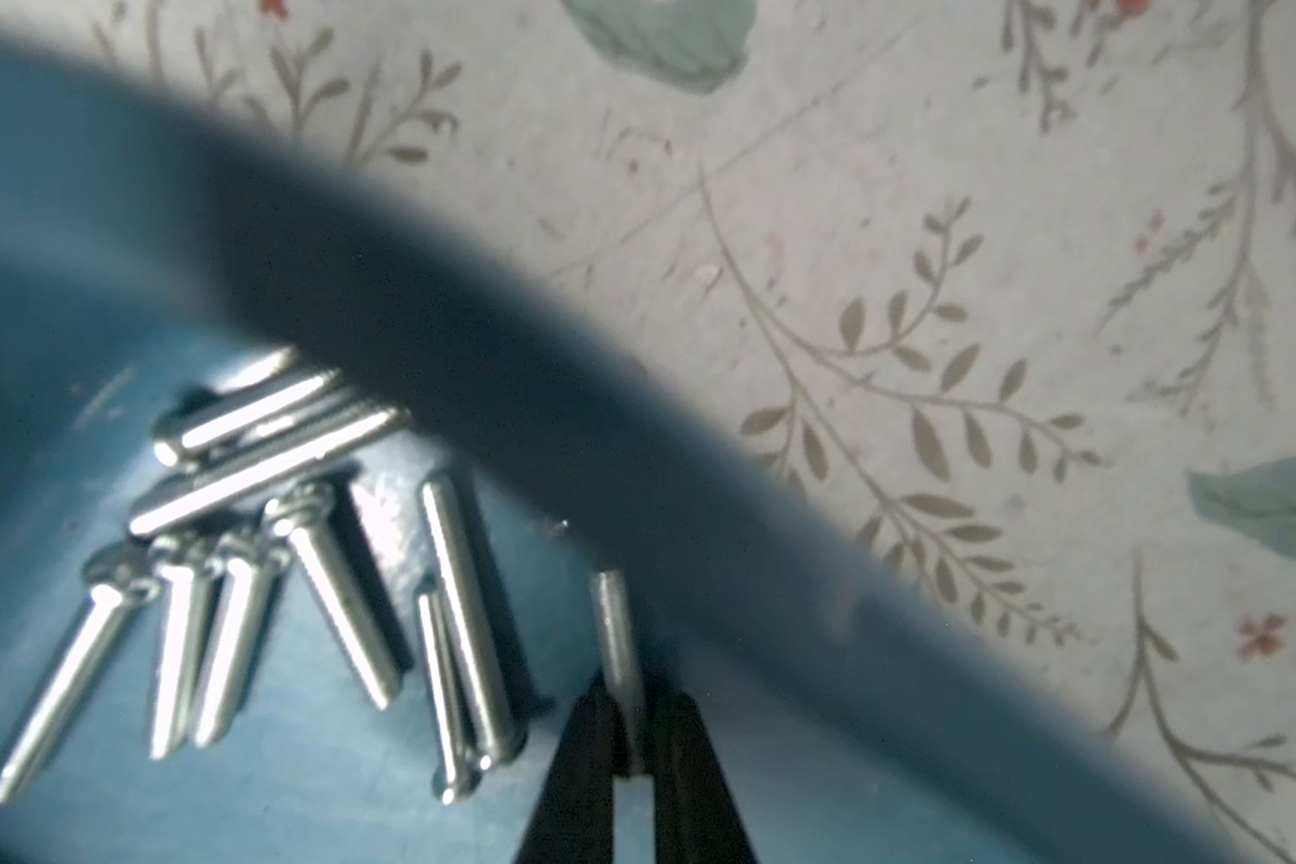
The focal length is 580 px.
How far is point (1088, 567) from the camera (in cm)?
10.4
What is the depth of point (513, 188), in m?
0.08
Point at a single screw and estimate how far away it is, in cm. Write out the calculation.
Position in the image: (614, 633)
Endpoints: (604, 571), (641, 776)
Size in the image = √((641 − 604)² + (776 − 571)²) = 208 px
Actual size ≈ 3.4 cm
Depth = focal length × actual size ÷ size in the image = 580 × 3.4 ÷ 208 = 9.5 cm
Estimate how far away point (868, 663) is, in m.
0.10
